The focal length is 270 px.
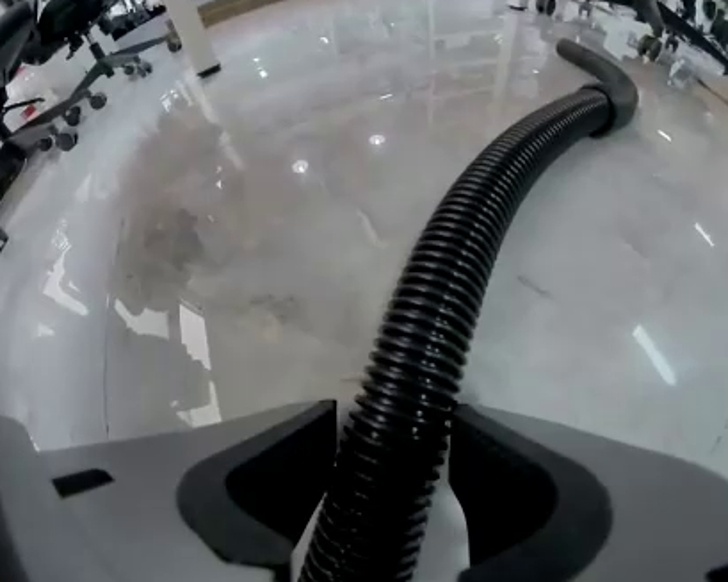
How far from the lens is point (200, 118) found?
312 millimetres

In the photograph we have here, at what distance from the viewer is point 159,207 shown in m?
0.222

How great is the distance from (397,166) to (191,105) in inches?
16.14

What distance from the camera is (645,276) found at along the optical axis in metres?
0.114

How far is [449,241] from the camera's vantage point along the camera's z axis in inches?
4.21

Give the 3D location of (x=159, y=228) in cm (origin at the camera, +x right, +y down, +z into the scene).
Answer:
(-18.1, -5.2, 20.6)

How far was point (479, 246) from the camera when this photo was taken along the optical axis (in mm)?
106

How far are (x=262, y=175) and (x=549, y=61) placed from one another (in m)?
0.446

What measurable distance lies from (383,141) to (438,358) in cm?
18.7

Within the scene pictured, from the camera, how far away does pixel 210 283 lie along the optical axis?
16.6cm

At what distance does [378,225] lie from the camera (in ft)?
0.539

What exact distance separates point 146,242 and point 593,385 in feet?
1.067

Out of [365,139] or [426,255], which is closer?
[426,255]

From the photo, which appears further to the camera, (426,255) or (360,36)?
(360,36)

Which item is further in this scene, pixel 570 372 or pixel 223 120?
pixel 223 120

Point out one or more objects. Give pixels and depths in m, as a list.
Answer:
- hose [440,276]: 0.104 m

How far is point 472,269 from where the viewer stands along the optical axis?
0.342 feet

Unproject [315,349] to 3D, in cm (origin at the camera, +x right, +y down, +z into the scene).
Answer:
(-2.4, 2.9, 13.4)
